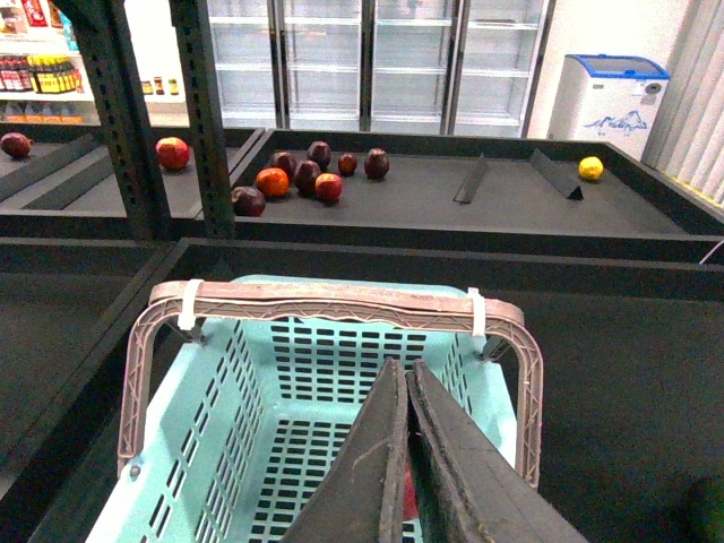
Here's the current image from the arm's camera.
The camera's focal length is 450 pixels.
Q: Depth of the surface at x=87, y=449 from the viewer? Answer in metres. Digits only.
A: 0.542
Q: The surface at x=362, y=451 and the surface at x=144, y=500: distance? Answer in metres. Digits only.
A: 0.316
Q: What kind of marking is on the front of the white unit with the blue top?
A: It has a blue drawing that looks like mountains.
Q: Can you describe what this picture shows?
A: A gripper reaches over a pale green slotted basket in a store, with fruit on dark display bins and empty glass-door shelves behind.
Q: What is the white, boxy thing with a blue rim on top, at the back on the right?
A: A chest freezer
Q: For this image, is the basket at x=282, y=385 less than 0.3 meters away from the camera? Yes or no?
A: no
